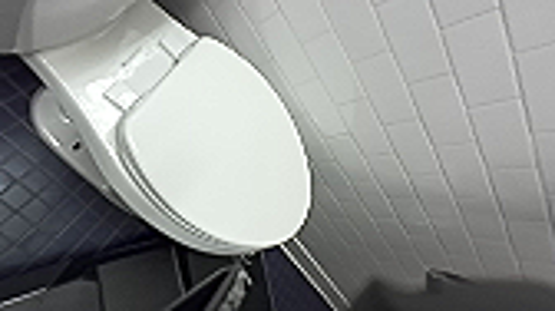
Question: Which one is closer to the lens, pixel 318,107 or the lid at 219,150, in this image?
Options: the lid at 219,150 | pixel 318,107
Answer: the lid at 219,150

